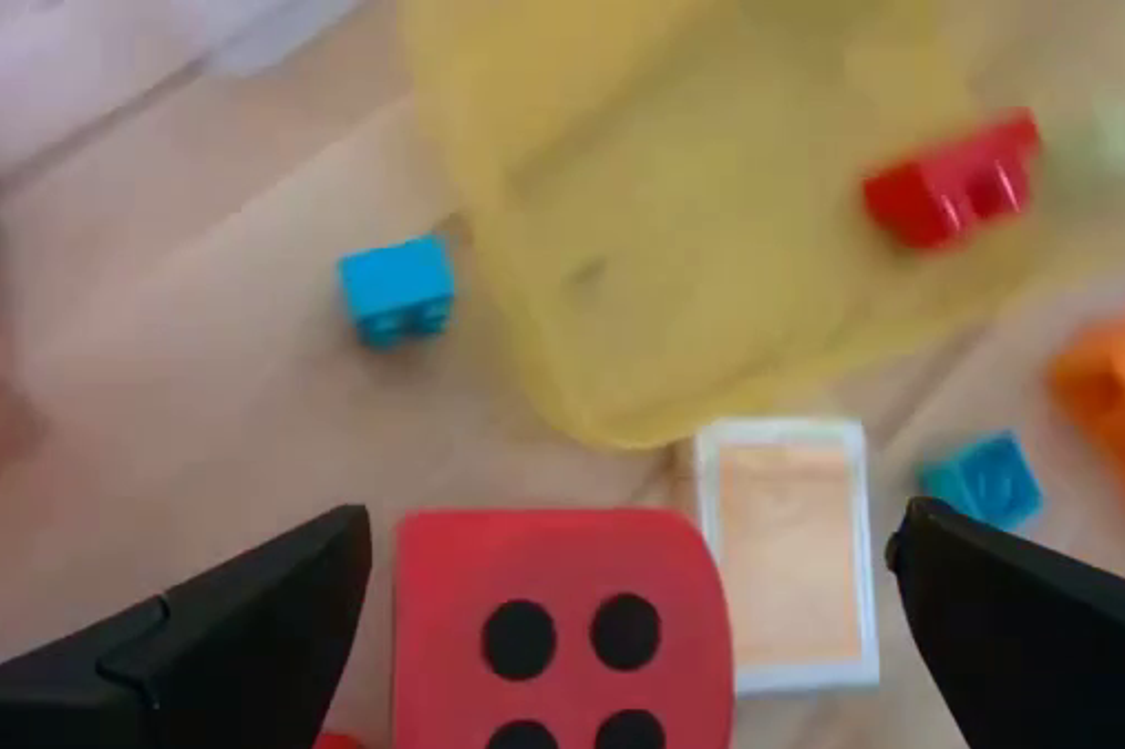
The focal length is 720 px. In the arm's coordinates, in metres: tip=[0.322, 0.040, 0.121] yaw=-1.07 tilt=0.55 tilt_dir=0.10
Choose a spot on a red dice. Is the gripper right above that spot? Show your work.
Red dice: at (563, 639)
Where the gripper would land: (555, 528)
Error right in the picture: about 0.000 m
Error up in the picture: about -0.024 m
Picture right, in the arm's axes = (cos(yaw), sin(yaw)) = (cos(-1.07), sin(-1.07)) = (0.480, -0.877)
Picture up, in the arm's axes = (-sin(yaw), cos(yaw)) = (0.877, 0.480)
Move = error right * picture right + error up * picture up = 0.000 * (0.480, -0.877) + (-0.024) * (0.877, 0.480) = (-0.021, -0.012) m
New position = tip + move = (0.322, 0.040) + (-0.021, -0.012) = (0.301, 0.028) m
Length of the move = sqrt((-0.021)^2 + (-0.012)^2) = 0.024 m
Lined up (within 0.02 m)? 0.024 >= 0.02, so no
